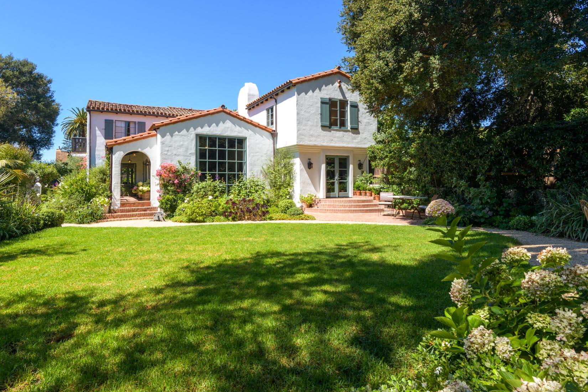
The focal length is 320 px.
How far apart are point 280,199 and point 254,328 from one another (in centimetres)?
1232

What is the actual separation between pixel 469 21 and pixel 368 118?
332 inches

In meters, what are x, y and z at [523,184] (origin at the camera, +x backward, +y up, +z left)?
(-11.16, 0.42, -7.57)

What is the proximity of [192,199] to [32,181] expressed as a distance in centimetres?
896

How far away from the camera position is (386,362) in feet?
8.86

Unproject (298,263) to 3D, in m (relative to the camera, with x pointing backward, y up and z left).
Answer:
(-5.74, -1.17, -0.05)

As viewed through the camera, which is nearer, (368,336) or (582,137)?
(368,336)

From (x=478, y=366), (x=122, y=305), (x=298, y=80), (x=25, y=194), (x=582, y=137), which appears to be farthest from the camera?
(x=298, y=80)

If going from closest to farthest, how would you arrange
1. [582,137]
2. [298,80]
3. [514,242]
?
[514,242] → [582,137] → [298,80]

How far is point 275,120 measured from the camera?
57.2 feet

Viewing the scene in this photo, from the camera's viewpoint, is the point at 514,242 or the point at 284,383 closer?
the point at 284,383

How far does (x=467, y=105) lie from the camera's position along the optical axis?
13424 mm

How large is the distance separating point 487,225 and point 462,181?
72.8 inches

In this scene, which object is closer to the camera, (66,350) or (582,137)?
(66,350)

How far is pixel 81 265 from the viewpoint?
542 centimetres

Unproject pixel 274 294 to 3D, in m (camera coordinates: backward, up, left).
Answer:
(-4.15, -1.24, 0.27)

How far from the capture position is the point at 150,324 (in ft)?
10.6

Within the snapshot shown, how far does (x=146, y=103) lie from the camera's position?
76.5 feet

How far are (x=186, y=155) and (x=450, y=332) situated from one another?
1403 cm

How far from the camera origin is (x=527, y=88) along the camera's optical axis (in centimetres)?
1147

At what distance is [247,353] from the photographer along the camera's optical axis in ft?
9.11

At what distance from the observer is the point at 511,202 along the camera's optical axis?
11.1 meters

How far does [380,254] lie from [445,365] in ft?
15.0
